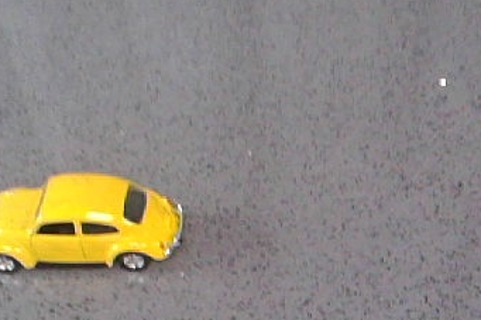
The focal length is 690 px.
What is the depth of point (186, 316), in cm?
35.6
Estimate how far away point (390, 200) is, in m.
0.411
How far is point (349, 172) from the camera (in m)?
0.428
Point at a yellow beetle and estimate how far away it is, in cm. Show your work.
Location: (90, 217)
Opposite edges: (75, 173), (77, 262)
Size in pixels = √((77 − 75)² + (262 − 173)²) = 89 px
Physical size ≈ 4.8 cm
Depth = focal length × physical size ÷ size in pixels = 690 × 4.8 ÷ 89 = 37.2 cm
